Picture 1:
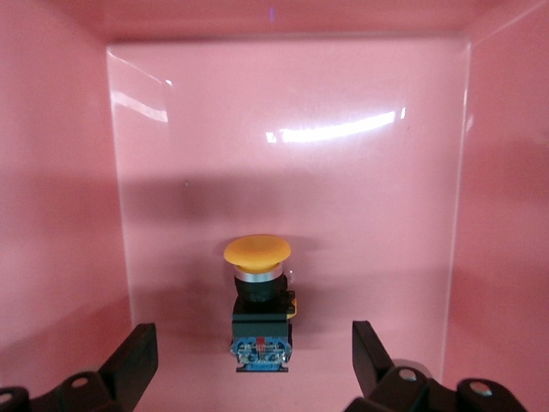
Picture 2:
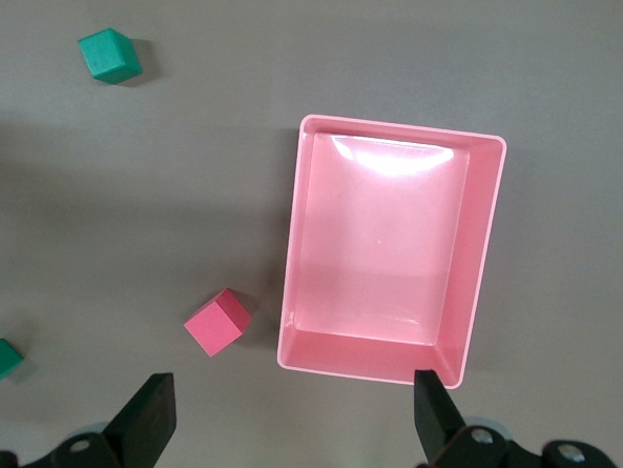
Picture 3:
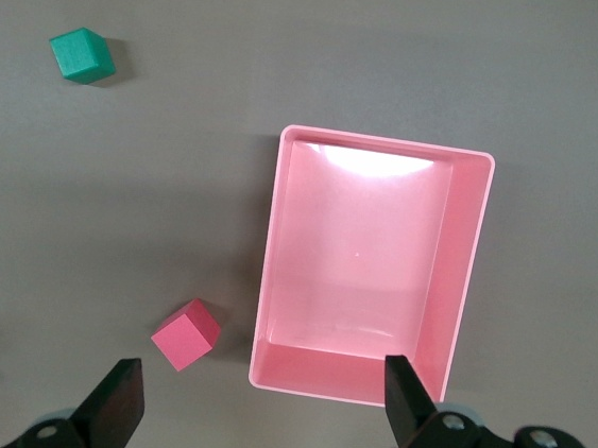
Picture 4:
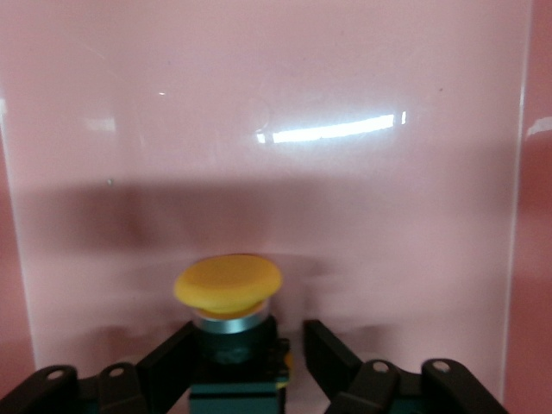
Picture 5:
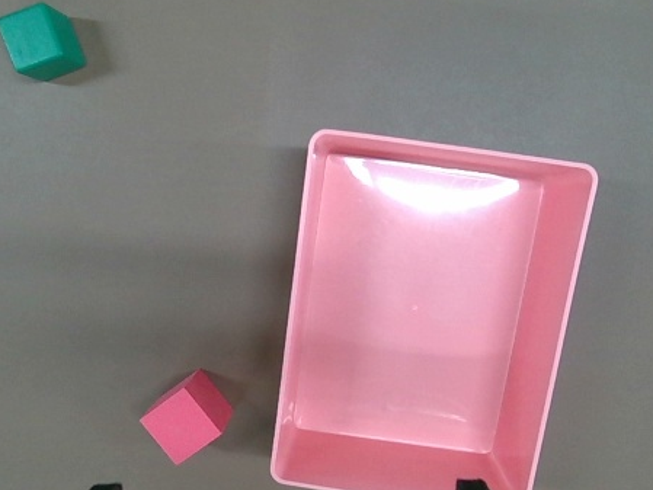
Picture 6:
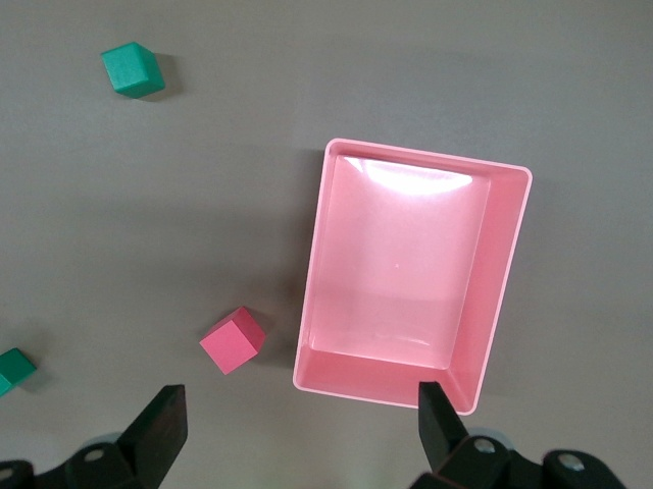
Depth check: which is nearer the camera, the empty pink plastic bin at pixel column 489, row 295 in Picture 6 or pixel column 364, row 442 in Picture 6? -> The empty pink plastic bin at pixel column 489, row 295 in Picture 6
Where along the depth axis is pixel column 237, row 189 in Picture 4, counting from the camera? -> 0.141 meters
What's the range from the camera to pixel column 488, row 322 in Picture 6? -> 0.499 meters
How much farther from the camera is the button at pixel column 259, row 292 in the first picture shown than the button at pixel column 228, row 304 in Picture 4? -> 0.074 meters
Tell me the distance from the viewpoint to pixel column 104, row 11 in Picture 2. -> 0.558 meters
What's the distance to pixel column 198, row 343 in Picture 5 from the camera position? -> 0.597 meters
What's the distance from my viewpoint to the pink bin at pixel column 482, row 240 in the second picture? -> 0.487 meters
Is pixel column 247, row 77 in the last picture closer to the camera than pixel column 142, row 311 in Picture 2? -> Yes
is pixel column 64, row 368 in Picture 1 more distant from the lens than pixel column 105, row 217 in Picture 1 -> No
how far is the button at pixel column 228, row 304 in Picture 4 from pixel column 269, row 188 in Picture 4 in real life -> 0.050 meters
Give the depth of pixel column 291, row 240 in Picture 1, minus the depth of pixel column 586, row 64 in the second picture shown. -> -0.304 meters
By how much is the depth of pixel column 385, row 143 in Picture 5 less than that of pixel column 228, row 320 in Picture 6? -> 0.079 meters
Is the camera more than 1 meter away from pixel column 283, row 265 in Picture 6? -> No
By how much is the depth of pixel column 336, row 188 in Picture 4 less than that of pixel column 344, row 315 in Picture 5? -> 0.443 meters
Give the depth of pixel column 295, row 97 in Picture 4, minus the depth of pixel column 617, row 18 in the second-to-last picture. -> -0.406 meters
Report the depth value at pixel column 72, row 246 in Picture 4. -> 0.145 meters
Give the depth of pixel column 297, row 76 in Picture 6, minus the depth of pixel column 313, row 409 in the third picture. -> -0.089 meters
